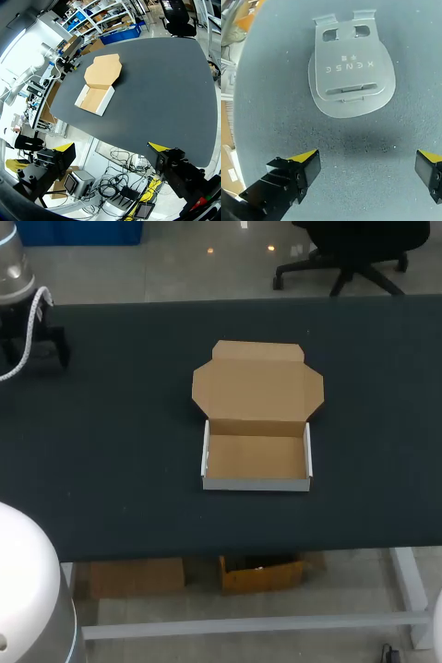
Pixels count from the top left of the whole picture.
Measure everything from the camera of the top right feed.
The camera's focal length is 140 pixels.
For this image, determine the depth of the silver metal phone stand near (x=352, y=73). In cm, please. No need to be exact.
11 centimeters

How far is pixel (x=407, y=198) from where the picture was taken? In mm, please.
117 millimeters

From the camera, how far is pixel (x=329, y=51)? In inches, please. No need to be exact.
4 inches

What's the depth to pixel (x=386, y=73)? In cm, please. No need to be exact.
12 centimeters

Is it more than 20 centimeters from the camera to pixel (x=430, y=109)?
no

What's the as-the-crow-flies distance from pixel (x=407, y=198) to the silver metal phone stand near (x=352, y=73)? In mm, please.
154 millimeters

